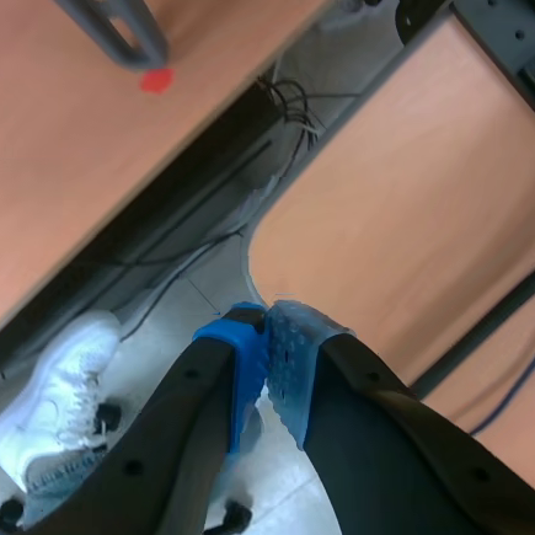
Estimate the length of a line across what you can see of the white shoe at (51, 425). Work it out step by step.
Real span: about 25.2 cm
Edge pixels: (13, 480), (120, 331)
Apparent span = sqrt((120 - 13)^2 + (480 - 331)^2) = 183 px
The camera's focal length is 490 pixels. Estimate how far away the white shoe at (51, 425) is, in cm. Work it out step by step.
Distance = focal length * real span / apparent span = 490 * 25.2 / 183 = 67.5 cm
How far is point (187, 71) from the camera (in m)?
0.385
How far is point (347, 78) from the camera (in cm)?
101.9
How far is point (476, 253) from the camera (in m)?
0.366
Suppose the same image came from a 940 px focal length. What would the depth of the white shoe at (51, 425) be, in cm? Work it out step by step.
Distance = focal length * real span / apparent span = 940 * 25.2 / 183 = 129.4 cm
